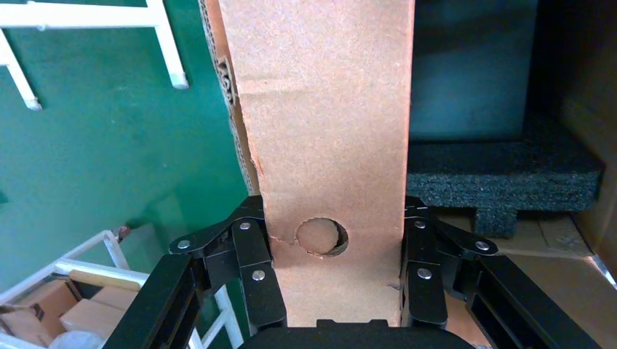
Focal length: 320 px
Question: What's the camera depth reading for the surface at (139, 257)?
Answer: The surface at (139, 257) appears at a camera distance of 173.6 centimeters.

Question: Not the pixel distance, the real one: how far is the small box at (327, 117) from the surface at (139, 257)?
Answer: Measured point to point, the small box at (327, 117) and the surface at (139, 257) are 194.0 centimeters apart.

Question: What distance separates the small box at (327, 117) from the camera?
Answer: The small box at (327, 117) sits 10.3 centimeters from the camera.

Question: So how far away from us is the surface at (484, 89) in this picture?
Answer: In camera coordinates, the surface at (484, 89) has a depth of 38.1 centimeters.

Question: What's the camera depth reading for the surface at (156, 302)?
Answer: Along the camera's viewing axis, the surface at (156, 302) is 8.8 centimeters out.

